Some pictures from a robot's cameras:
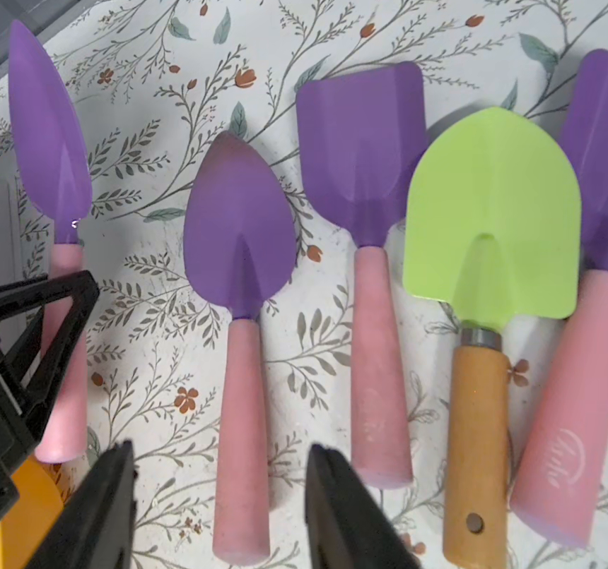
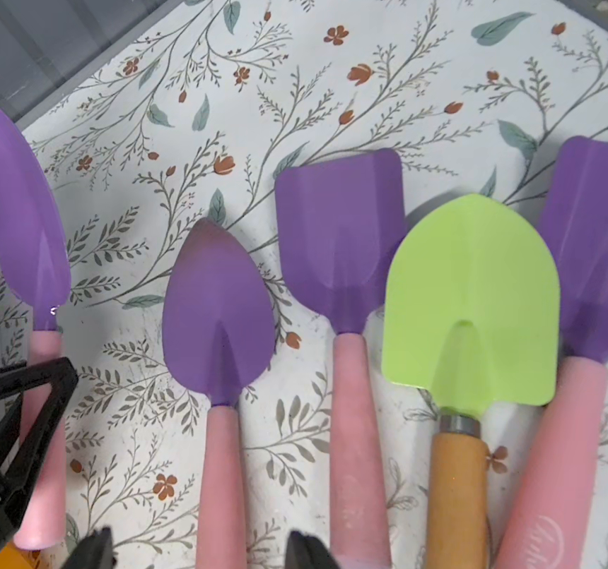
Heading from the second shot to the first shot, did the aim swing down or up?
down
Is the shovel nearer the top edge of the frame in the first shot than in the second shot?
yes
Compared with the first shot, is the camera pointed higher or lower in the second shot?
higher
